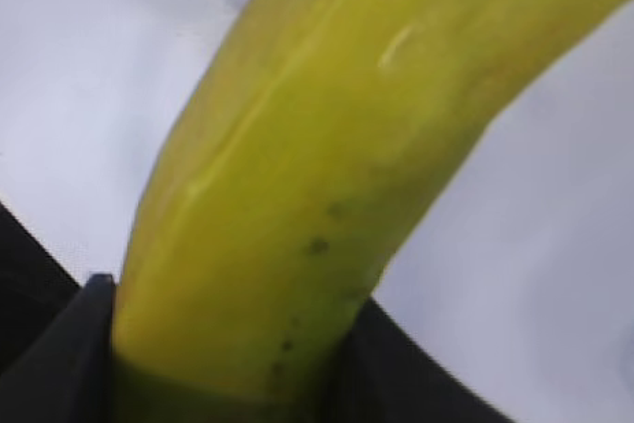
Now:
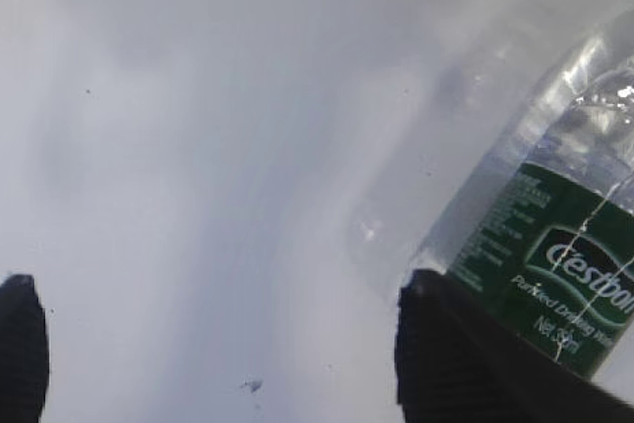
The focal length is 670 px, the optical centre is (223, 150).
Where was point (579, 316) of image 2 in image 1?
out of view
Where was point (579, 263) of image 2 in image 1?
out of view
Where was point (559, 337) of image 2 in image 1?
out of view
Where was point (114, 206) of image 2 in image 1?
hidden
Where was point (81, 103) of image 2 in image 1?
hidden
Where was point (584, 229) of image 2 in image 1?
out of view
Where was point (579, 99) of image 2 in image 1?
out of view
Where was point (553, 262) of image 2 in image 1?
out of view
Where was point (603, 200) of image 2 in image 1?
out of view
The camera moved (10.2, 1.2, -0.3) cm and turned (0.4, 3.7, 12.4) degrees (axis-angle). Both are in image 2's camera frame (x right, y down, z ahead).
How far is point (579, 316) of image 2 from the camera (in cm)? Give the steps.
In image 1: out of view, so can't triangulate
Depth ≈ 22.5 cm
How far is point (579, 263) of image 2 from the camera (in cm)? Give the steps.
In image 1: out of view, so can't triangulate
Depth ≈ 22.5 cm
